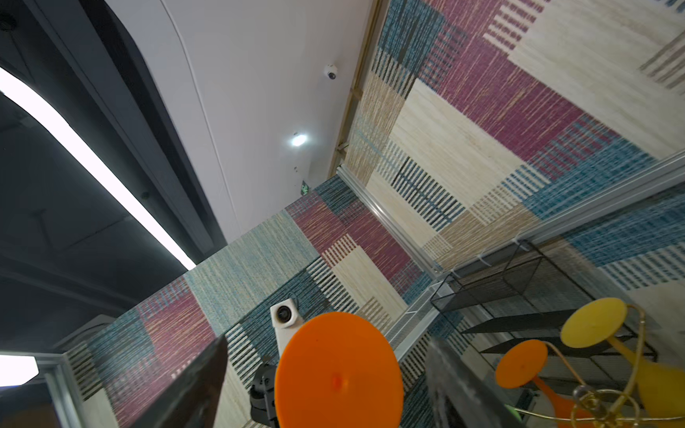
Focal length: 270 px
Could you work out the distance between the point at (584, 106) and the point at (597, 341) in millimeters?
367
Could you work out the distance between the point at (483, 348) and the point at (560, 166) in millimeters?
553
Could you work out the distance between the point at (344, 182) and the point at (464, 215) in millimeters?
484
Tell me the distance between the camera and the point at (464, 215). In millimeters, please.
784
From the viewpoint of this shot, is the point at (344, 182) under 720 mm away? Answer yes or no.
No
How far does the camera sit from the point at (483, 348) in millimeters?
847
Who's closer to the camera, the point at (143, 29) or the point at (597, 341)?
point at (597, 341)
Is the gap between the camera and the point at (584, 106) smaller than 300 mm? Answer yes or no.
No
